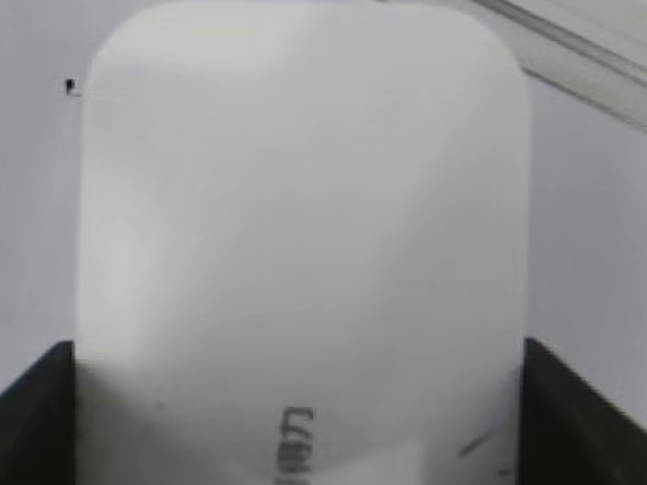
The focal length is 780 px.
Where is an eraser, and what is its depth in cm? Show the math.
Position in the image: (296, 237)
Edges: (76, 313), (523, 328)
Apparent size = √((523 − 76)² + (328 − 313)²) = 447 px
Actual size ≈ 6.1 cm
Depth = focal length × actual size ÷ apparent size = 780 × 6.1 ÷ 447 = 10.6 cm
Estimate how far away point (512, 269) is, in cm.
10.8
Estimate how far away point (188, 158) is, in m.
0.107
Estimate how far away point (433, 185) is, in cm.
10.7
